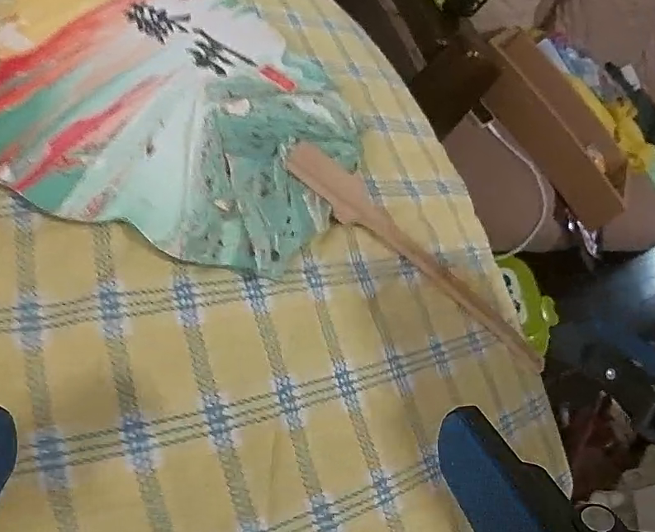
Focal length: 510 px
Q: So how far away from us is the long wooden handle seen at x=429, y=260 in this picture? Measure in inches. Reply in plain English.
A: 10.4 inches, roughly.
